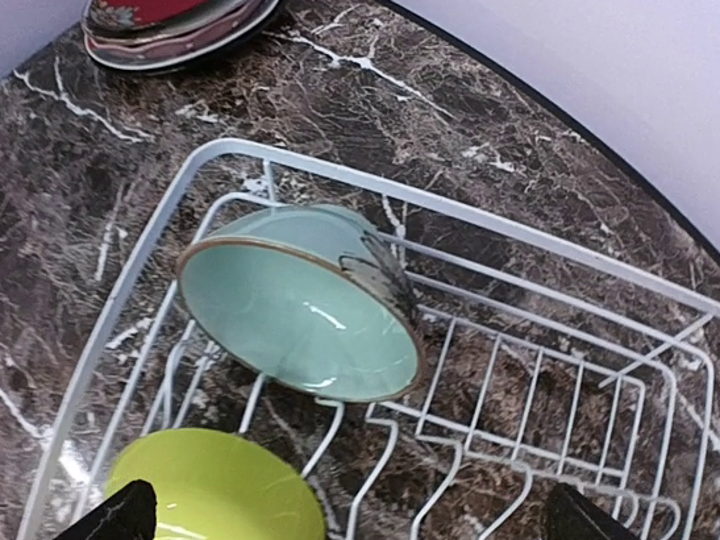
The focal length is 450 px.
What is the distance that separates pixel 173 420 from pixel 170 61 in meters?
0.295

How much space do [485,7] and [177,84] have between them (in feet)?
0.993

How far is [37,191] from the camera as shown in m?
0.334

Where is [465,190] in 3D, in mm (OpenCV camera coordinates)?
(80, -60, 332)

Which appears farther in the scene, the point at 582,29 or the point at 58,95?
the point at 58,95

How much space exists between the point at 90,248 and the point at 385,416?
255 mm

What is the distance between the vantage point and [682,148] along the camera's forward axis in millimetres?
312

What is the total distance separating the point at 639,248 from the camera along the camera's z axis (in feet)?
1.038

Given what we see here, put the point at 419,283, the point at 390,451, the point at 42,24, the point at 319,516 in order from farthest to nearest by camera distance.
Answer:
the point at 42,24
the point at 419,283
the point at 390,451
the point at 319,516

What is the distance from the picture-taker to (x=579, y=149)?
353mm

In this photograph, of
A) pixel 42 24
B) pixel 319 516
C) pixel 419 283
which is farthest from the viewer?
pixel 42 24

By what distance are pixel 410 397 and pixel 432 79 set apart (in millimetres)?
274

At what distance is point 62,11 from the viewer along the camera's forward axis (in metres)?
0.442

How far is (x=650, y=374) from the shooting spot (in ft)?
0.906

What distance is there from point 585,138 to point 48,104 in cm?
53.4

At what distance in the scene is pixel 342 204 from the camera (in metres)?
0.326

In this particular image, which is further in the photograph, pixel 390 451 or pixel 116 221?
pixel 116 221

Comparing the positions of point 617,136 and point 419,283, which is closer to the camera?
point 419,283

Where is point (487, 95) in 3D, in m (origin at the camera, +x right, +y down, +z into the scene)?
(0.115, -0.156, 0.374)

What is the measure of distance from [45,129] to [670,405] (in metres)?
0.603

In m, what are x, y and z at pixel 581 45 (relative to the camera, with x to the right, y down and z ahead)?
(0.193, -0.196, 0.328)

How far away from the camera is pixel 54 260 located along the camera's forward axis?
0.306 metres

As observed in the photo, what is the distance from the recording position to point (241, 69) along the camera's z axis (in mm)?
385
